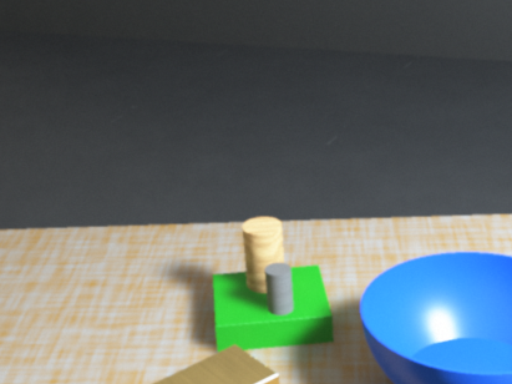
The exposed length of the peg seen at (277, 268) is 3.1 cm.
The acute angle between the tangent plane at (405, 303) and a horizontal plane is 65°.
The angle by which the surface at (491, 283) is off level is 71°.
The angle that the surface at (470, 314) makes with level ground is 52°.
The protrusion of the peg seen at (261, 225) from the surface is 4.6 cm.
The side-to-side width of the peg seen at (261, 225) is 2.8 cm.
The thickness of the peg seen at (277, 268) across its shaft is 1.8 cm.
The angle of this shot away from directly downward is 66°.
